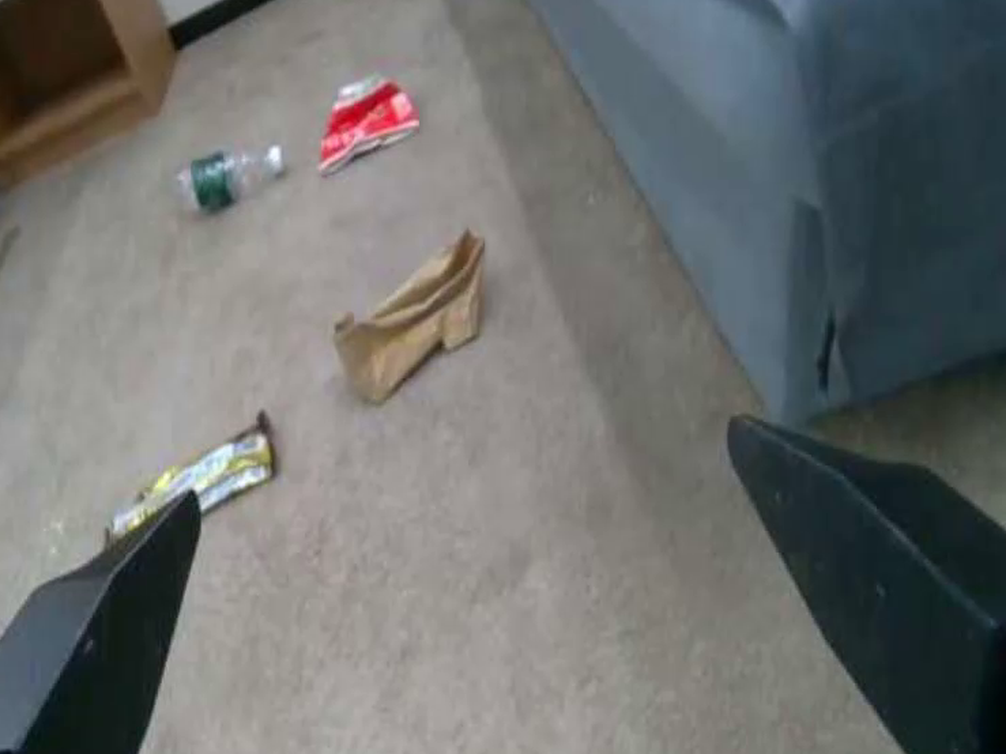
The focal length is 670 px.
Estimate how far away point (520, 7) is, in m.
1.180
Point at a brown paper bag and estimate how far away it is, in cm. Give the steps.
Location: (430, 315)
Edge pixels: (346, 372), (481, 276)
Size in pixels = √((481 − 346)² + (372 − 276)²) = 166 px
Real size ≈ 16.3 cm
Distance from the camera = focal length × real size / size in pixels = 670 × 16.3 / 166 = 65.8 cm
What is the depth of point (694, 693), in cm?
43.7
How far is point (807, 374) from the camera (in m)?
0.460
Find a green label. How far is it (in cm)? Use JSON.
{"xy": [208, 172], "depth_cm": 106.2}
